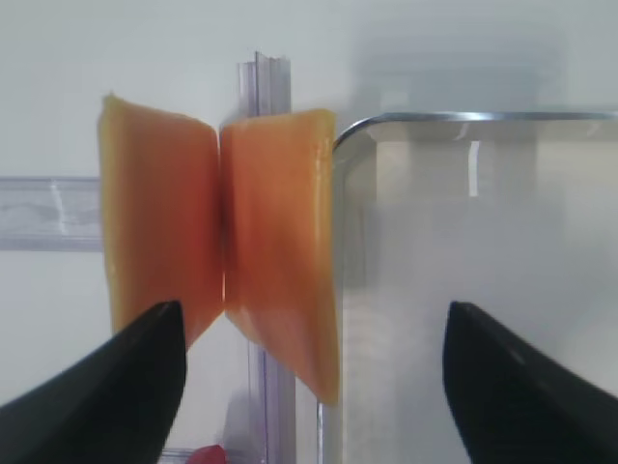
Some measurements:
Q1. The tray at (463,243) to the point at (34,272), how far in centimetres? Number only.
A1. 20.2

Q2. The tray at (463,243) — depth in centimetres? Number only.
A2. 20.9

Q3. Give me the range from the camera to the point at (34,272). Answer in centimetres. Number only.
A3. 23.0

